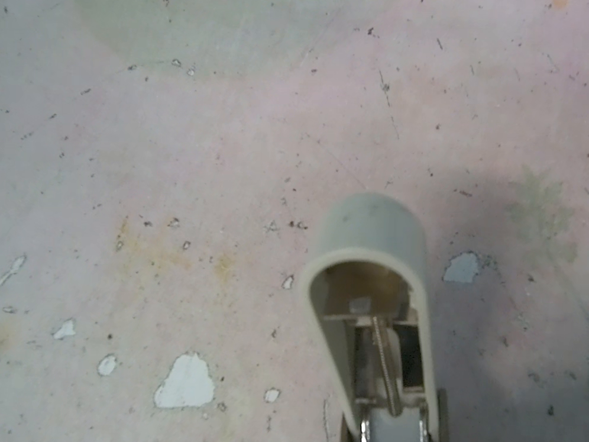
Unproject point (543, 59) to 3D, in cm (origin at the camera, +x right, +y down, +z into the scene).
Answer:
(9.2, -5.6, 14.0)

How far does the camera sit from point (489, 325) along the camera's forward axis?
0.11 metres

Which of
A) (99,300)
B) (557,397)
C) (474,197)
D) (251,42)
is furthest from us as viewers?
(251,42)

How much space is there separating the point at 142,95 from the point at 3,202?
2.77 inches

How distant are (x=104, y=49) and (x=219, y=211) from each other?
3.97 inches

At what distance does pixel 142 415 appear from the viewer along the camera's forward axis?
0.14 meters

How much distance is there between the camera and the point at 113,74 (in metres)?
0.21

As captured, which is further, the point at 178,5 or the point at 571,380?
the point at 178,5

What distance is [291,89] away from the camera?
0.17 metres

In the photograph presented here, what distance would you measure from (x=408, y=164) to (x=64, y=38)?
0.575 ft

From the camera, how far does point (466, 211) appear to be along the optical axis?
0.423 ft

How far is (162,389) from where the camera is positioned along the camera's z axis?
5.72 inches

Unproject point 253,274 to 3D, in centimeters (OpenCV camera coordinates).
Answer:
(-1.3, 1.9, 14.9)

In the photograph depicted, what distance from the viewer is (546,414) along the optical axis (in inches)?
3.83

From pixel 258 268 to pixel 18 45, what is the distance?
16.8cm

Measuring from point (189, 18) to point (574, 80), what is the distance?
16.4cm

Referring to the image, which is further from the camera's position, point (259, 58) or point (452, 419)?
point (259, 58)

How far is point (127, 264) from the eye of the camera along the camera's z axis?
17.0 cm

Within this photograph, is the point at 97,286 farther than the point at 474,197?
Yes

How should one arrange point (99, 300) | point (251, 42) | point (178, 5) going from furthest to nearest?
point (178, 5), point (251, 42), point (99, 300)

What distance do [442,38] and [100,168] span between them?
0.15 m

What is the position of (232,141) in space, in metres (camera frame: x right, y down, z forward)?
(-0.022, -0.028, 0.175)

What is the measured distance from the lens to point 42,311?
0.577 feet
